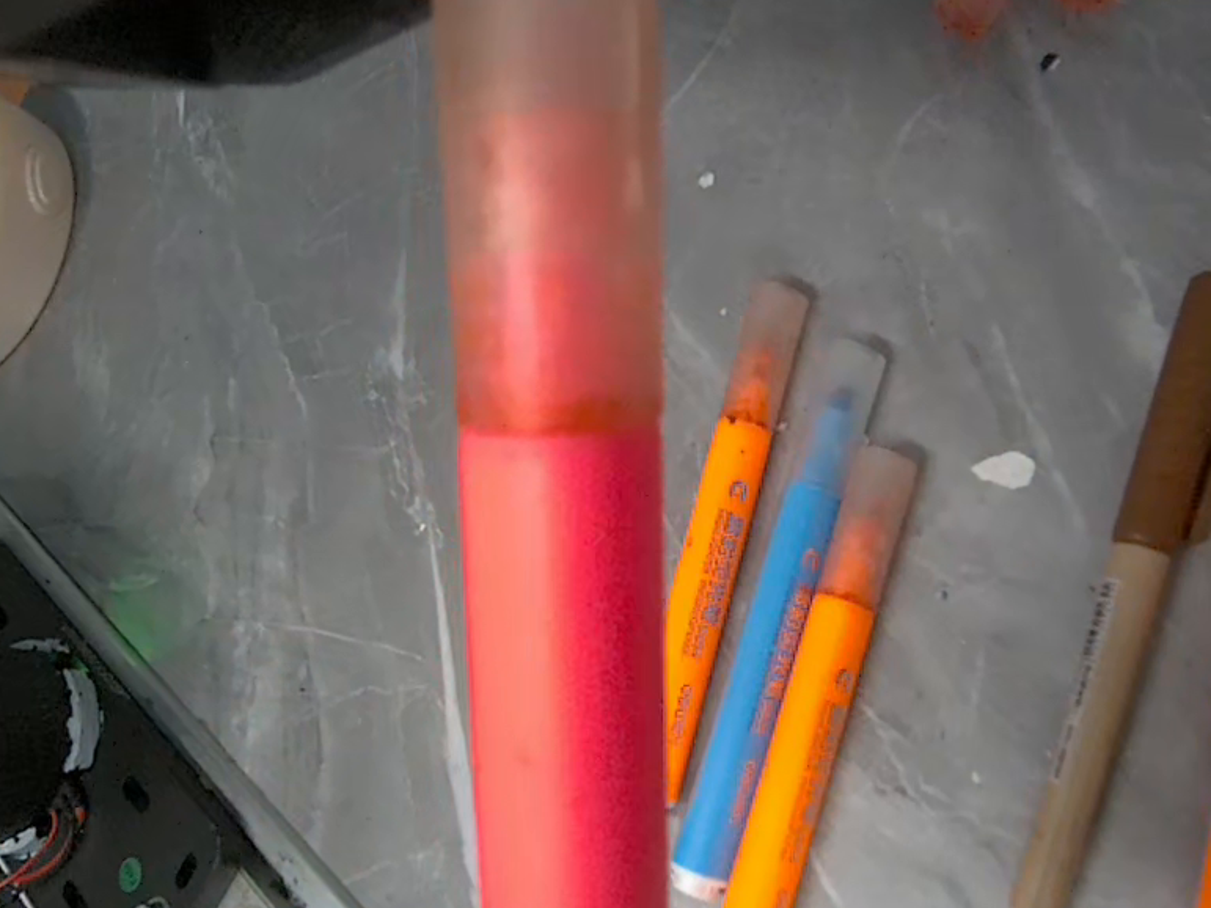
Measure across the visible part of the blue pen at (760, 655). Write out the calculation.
True size ≈ 13.5 cm
Opposite edges: (688, 894), (856, 342)
Size in the image = √((856 − 688)² + (894 − 342)²) = 577 px
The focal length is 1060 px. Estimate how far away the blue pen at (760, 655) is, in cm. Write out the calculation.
Depth = focal length × true size / size in the image = 1060 × 13.5 / 577 = 24.8 cm
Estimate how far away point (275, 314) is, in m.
0.38
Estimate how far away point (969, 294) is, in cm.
26.2
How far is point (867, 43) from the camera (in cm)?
28.9
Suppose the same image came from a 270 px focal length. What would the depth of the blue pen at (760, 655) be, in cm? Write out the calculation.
Depth = focal length × true size / size in the image = 270 × 13.5 / 577 = 6.3 cm
